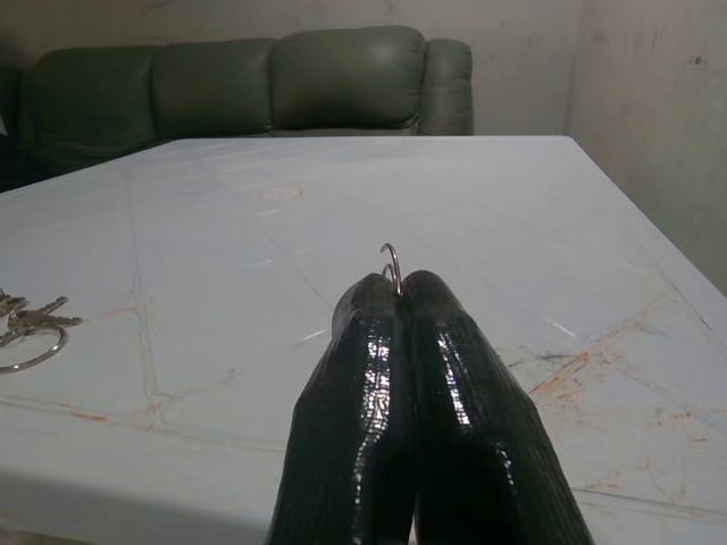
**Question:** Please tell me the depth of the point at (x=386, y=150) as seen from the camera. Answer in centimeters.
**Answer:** 76.4 cm

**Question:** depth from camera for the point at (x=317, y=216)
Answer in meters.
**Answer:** 0.461 m

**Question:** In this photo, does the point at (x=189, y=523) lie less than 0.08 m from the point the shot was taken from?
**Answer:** Nope

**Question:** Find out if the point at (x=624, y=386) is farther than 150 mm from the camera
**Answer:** Yep

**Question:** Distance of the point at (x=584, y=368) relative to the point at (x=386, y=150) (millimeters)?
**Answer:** 592 mm

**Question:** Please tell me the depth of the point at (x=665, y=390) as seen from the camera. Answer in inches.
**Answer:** 8.3 in

